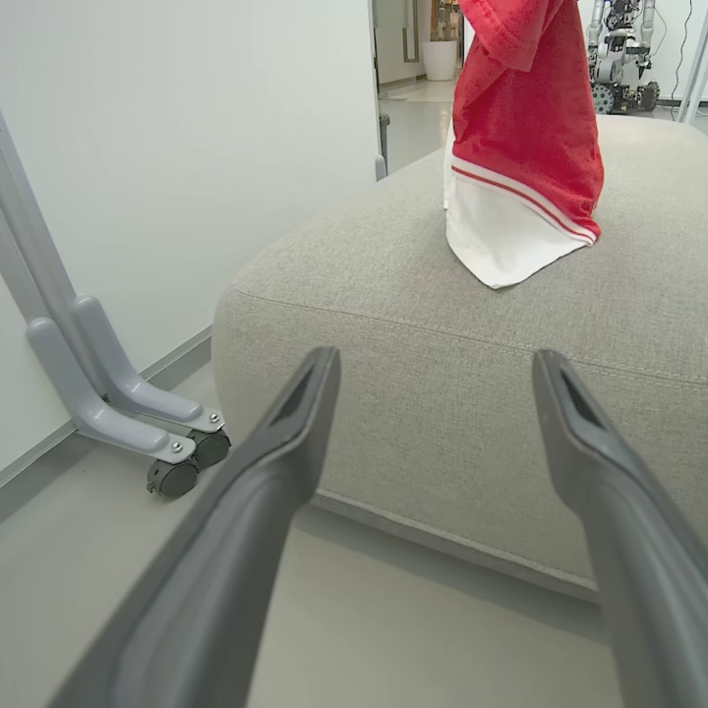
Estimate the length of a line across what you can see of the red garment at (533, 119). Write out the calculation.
Real span ~ 12.4 cm
Endpoints: (453, 119), (595, 119)
Apparent span = 595 - 453 = 142 px
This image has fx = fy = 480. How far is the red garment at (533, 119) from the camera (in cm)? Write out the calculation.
Depth = focal length * real span / apparent span = 480 * 12.4 / 142 = 41.9 cm
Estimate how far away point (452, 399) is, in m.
0.394
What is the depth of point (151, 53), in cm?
70.0
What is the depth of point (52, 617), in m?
0.527
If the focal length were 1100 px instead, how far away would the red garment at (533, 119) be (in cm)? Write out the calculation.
Depth = focal length * real span / apparent span = 1100 * 12.4 / 142 = 96.1 cm
